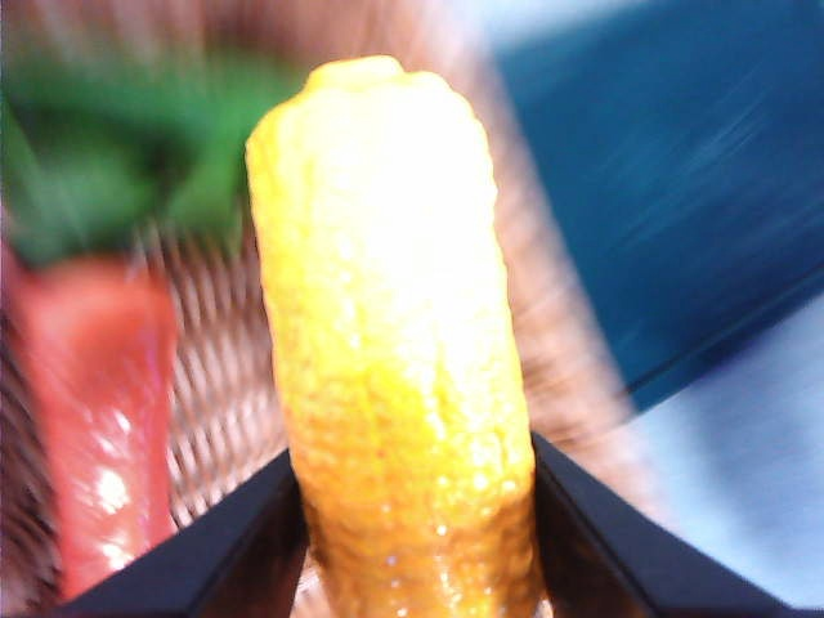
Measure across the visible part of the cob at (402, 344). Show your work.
Physical span ~ 3.9 cm
Edges: (274, 363), (512, 328)
Span in the image = sqrt((512 - 274)**2 + (363 - 328)**2) = 241 px
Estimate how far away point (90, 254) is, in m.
0.171
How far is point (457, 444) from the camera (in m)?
0.087
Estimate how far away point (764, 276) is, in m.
0.293
